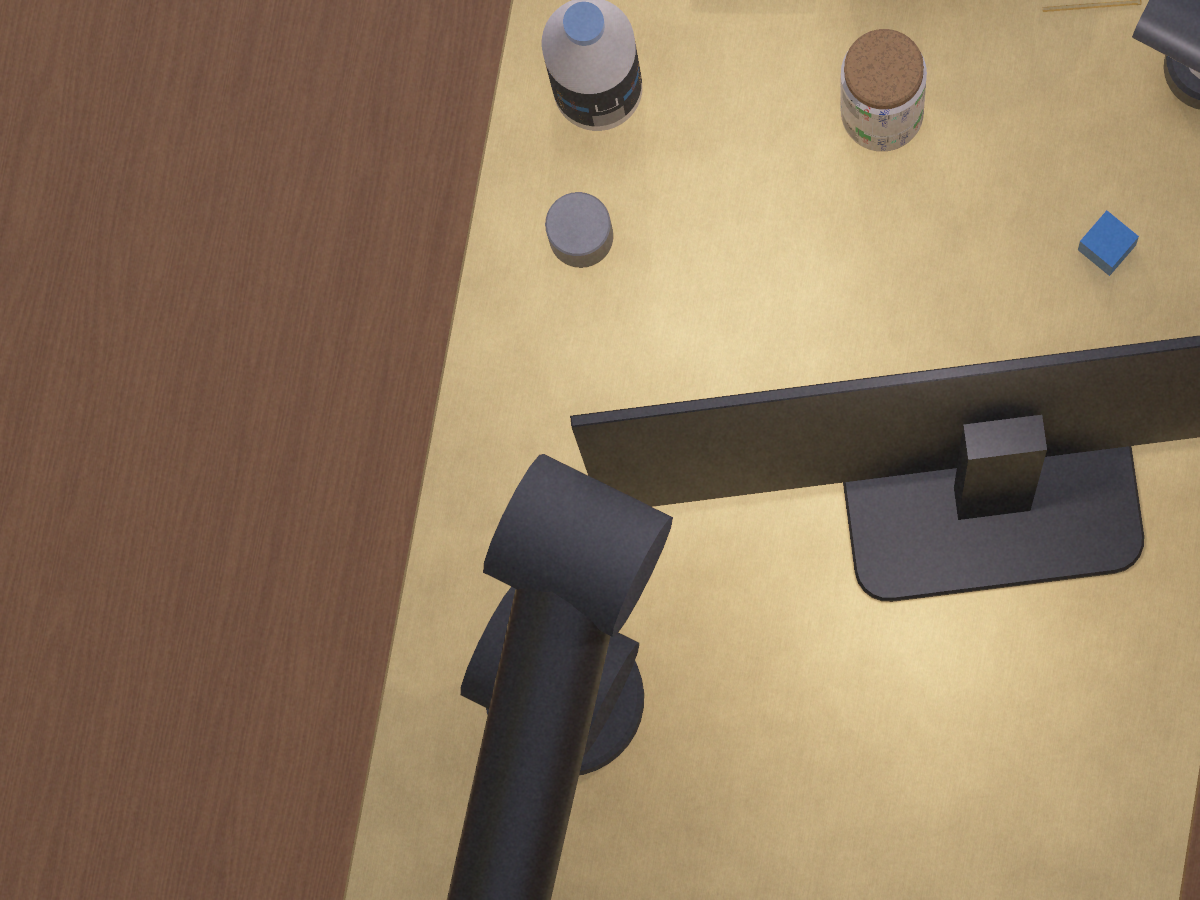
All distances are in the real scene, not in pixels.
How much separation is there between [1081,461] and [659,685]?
0.362m

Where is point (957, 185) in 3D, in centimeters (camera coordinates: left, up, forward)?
(-27.5, 20.3, 333.8)

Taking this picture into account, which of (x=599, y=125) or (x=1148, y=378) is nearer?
(x=1148, y=378)

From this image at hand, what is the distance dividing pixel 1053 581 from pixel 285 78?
1.302 metres

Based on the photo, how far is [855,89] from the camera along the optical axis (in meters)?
3.212

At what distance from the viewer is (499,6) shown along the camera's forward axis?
430.4 centimetres

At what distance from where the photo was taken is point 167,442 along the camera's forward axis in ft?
13.932

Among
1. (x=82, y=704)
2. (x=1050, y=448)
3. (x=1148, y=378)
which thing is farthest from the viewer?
(x=82, y=704)

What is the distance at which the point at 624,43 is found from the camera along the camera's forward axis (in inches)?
126.88

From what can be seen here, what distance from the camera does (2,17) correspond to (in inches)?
170.47

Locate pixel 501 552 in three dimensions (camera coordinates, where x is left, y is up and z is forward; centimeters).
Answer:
(6.6, -6.8, 289.9)

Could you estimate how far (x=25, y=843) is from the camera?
4186 mm

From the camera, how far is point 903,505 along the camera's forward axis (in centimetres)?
328.8

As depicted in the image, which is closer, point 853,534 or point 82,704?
point 853,534

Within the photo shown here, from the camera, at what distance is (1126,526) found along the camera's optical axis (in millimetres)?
3276

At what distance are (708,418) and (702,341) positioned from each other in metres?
0.441

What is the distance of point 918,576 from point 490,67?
117.4 cm
